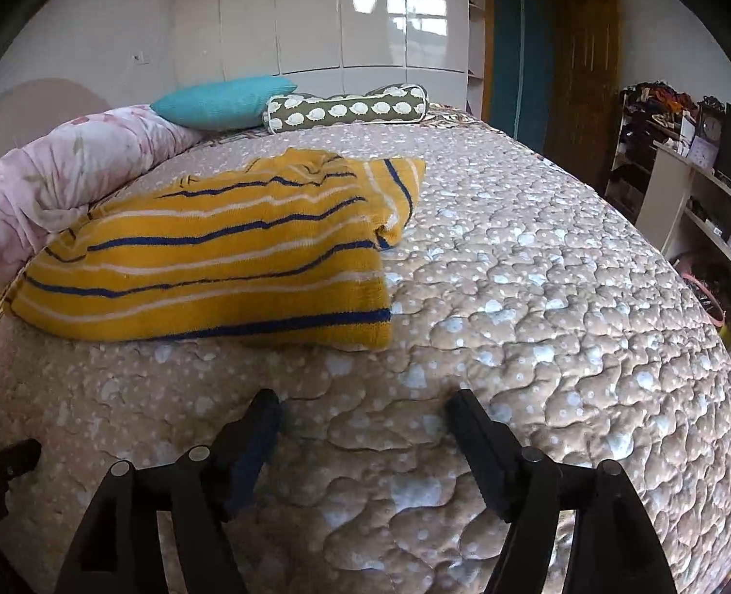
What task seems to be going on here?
Folding clothes on a bed
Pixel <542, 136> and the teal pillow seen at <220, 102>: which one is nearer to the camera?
teal pillow seen at <220, 102>
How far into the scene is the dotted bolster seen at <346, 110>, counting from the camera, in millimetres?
625
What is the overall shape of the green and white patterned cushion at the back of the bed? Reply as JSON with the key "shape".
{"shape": "cylindrical"}
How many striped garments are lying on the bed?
There is one striped garment on the bed.
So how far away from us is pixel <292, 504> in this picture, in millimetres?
81
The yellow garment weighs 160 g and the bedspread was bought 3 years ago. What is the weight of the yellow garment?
The yellow garment weighs 160 g.
